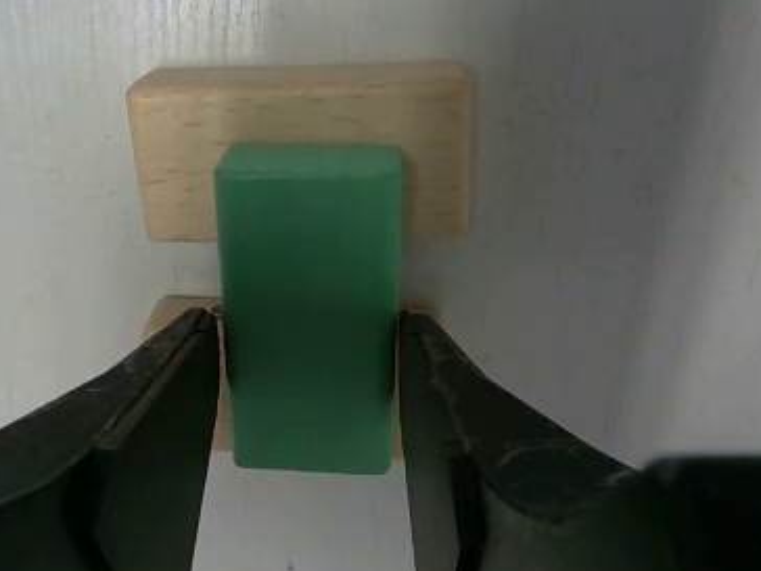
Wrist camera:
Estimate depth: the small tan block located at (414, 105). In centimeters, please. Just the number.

14.0

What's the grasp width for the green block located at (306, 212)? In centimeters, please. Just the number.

3.0

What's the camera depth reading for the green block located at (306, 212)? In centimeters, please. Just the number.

13.6

